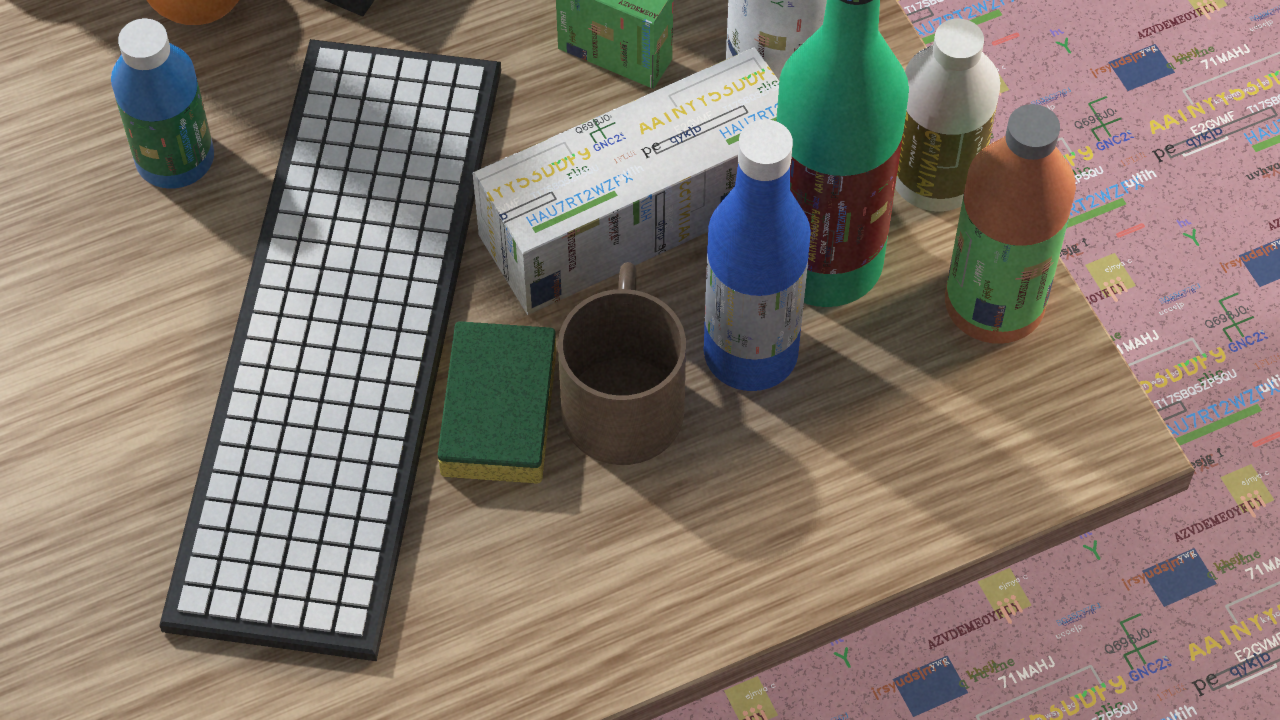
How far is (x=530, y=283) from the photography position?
5.457 feet

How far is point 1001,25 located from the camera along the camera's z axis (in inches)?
109.25

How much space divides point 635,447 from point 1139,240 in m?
1.148

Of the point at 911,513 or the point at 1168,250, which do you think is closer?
the point at 911,513

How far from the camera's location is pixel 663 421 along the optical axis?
1.612 meters

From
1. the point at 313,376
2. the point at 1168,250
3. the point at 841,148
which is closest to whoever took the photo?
the point at 841,148

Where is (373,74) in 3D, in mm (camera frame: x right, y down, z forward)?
(-177, -190, 1769)

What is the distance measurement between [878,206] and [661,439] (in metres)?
0.194

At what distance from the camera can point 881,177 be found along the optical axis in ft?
5.199

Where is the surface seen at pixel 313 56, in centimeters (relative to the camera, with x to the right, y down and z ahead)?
(-21.8, -20.3, 177.9)

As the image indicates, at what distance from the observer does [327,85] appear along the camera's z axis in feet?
5.785

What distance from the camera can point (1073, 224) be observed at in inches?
104.42

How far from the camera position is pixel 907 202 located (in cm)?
173.7

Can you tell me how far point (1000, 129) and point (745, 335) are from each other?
1.163 m

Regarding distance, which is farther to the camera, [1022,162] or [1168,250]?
[1168,250]

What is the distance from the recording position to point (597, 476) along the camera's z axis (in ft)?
5.371

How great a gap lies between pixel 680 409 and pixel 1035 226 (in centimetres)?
24.3
